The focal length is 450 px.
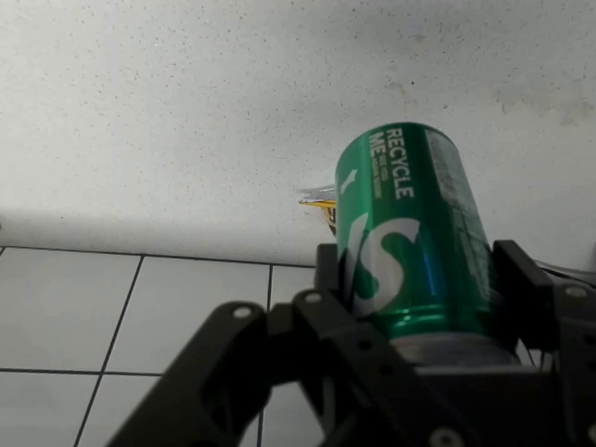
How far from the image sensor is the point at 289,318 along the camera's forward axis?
123 mm

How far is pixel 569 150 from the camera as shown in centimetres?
59.5

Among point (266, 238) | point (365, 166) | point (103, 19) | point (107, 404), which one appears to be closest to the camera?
point (365, 166)

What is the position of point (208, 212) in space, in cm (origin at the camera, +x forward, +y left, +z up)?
(67.9, 13.1, 1.6)

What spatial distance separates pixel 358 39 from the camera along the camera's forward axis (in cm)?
50.1

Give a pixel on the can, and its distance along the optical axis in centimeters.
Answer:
[410,205], 15.0 centimeters

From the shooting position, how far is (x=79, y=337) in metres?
0.628

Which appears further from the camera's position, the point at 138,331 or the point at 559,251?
the point at 559,251

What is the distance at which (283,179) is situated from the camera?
25.05 inches

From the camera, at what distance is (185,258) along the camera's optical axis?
0.746 metres

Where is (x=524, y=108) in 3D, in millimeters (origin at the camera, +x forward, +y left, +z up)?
(554, -288, 147)

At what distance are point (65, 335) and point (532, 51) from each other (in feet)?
2.256

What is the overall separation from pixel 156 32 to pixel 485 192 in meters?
0.480

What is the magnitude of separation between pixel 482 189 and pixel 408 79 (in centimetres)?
21.4

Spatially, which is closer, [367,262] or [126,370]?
[367,262]

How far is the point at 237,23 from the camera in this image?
0.492m

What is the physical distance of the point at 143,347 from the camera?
62.5 centimetres

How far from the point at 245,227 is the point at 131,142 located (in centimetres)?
20.0
